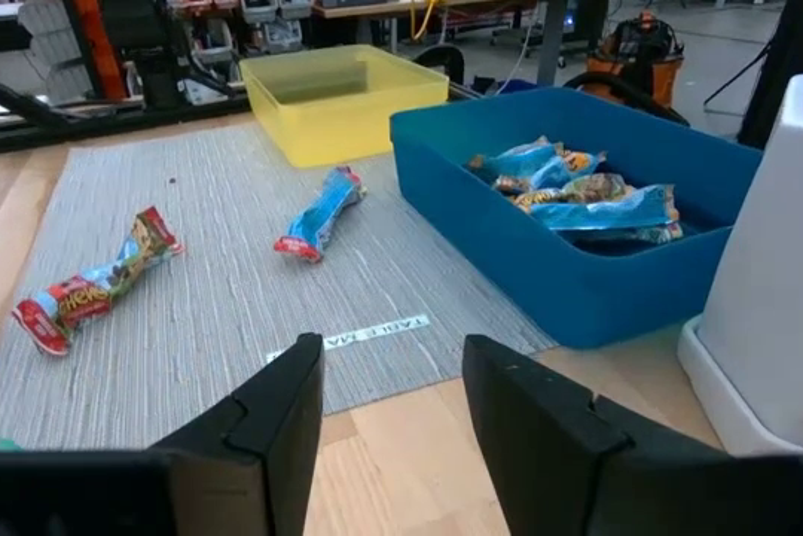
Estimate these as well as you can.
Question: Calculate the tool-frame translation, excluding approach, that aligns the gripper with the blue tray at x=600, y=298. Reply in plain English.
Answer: In the gripper frame, pointing the fingers straight at the blue tray at x=600, y=298 calls for a shift of 114 mm to the right and 41 mm down.

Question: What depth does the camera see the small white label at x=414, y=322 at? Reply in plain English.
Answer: Close to 294 mm.

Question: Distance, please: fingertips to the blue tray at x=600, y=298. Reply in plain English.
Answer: That's about 173 mm.

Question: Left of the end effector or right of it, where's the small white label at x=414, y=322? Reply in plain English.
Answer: I'd say right.

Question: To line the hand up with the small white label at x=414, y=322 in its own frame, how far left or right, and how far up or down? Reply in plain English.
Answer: Move 29 mm to the right and 76 mm down.

